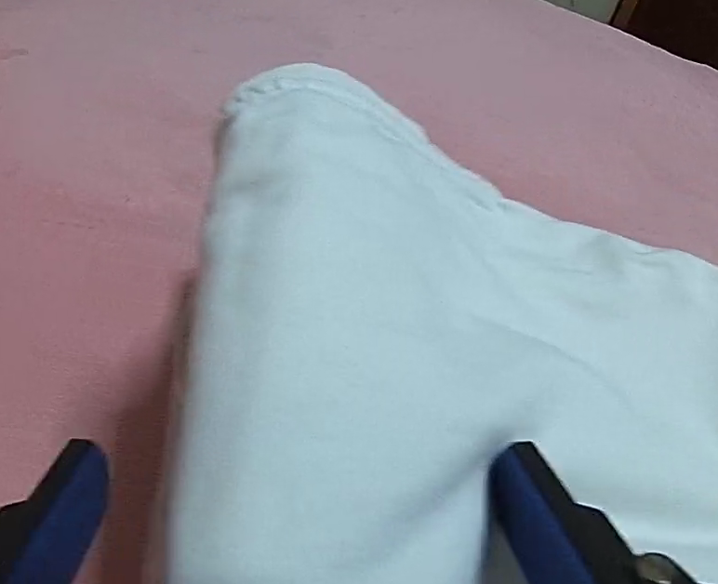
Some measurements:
### Depth check: is the spot at pixel (56, 345) in front of the spot at pixel (499, 91) from the camera's point of view? Write 1 for yes and 0 for no.
1

### How much distance separates the camera from the spot at pixel (93, 384) in cm? Just the number.
29.2

### From where the camera sits, does the spot at pixel (598, 168) lie nearer than the spot at pixel (557, 34)? Write 1 for yes and 0 for no.
1

### what depth is the spot at pixel (559, 163) at
Measure in cm. Just the number.
60.3

### Please compute the straight-line distance between the spot at pixel (56, 345) and the spot at pixel (557, 34). Measure in cm. Just the number.
100.5

### If I drew a straight line from the spot at pixel (598, 168) to the spot at pixel (499, 91), how long would it be in cm? Just the number.
16.5

### Guess how far the spot at pixel (126, 266) is from the lens. Measure in cm. Just the number.
35.3

